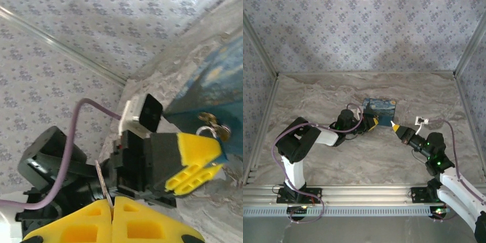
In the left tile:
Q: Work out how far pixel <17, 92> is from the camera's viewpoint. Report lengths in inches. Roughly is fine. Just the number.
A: 31
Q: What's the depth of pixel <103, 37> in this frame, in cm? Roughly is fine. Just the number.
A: 79
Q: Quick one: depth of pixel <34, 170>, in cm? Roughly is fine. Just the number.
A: 24
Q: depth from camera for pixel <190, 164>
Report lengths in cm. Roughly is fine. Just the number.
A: 20
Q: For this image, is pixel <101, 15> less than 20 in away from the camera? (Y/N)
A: N
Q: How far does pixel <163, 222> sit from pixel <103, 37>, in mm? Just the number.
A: 789
